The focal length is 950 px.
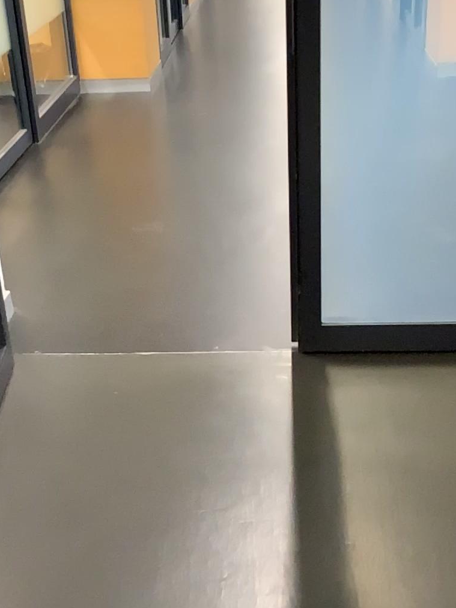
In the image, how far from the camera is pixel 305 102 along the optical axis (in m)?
2.50

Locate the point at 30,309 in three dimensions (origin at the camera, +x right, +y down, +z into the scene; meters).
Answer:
(-0.65, 0.02, 3.16)

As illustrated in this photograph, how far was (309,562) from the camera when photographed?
2037mm

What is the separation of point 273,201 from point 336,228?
1431 mm

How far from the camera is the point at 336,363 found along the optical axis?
277 centimetres

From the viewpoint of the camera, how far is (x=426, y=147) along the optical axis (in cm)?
255

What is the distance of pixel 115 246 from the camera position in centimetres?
365

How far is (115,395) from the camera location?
2676mm

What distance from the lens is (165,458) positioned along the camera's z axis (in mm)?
2404

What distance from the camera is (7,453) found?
2438 millimetres

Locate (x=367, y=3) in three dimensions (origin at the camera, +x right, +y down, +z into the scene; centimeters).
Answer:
(36, -76, 239)

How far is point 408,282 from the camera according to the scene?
274 cm

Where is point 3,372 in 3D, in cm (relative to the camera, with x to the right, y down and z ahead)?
(-64, 19, 271)
